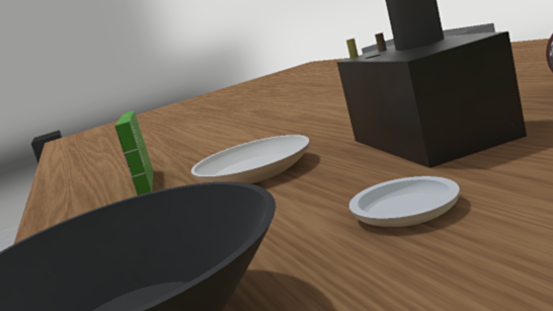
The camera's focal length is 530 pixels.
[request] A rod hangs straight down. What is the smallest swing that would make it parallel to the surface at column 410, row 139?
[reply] 0 degrees
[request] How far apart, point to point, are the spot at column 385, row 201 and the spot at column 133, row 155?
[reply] 24.5 centimetres
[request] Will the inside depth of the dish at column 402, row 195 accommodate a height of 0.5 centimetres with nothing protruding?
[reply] Yes
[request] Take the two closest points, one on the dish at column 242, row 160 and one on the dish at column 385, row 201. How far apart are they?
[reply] 10.2 centimetres
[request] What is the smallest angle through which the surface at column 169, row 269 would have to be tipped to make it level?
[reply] 47 degrees
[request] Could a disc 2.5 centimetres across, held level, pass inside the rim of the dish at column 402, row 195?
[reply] Yes
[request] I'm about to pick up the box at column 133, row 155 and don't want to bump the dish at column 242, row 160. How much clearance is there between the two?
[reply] 4.6 centimetres
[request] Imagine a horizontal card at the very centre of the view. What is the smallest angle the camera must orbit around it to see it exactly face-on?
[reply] 77 degrees
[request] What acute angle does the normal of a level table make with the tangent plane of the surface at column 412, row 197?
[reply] 88 degrees
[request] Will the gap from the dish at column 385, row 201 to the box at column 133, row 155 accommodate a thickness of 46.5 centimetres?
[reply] No
